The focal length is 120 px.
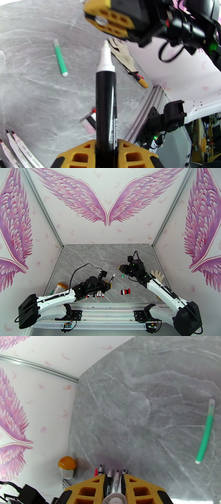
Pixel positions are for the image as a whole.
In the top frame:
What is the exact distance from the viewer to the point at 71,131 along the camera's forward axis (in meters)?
0.23

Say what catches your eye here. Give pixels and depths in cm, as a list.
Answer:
- glossy black pen (106,110): 7.2 cm

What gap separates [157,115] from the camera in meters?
0.45

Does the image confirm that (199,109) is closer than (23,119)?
No

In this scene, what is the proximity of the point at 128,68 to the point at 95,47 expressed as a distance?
15.8 centimetres

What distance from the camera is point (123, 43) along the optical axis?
0.55 metres

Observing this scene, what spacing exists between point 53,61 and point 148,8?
0.27 meters

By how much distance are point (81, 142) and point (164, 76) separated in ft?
1.81

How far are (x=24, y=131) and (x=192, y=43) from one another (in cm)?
34.0

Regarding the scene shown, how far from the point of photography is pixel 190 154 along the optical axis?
54.7 cm

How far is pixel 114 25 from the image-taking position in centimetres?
12.9

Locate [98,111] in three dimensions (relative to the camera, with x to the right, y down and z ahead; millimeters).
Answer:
(-6, 16, 74)

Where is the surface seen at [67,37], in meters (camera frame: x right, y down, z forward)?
(-0.140, -0.170, 0.356)

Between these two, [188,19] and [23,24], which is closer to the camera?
[188,19]

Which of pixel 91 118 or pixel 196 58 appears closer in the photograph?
pixel 91 118

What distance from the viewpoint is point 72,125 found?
0.795 feet

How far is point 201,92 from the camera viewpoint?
0.50 m

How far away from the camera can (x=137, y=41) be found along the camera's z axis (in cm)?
14.5
